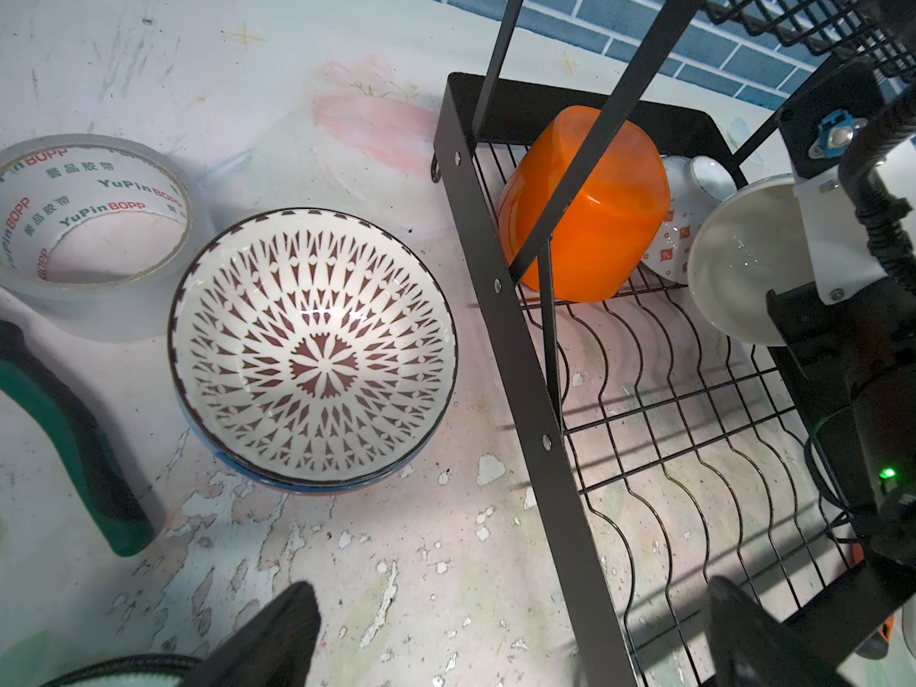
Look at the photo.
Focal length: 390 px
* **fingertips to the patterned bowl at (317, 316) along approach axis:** 5.5 inches
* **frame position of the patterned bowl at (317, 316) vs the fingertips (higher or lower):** higher
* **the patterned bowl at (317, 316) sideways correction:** left 3.9 inches
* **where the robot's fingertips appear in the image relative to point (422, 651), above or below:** above
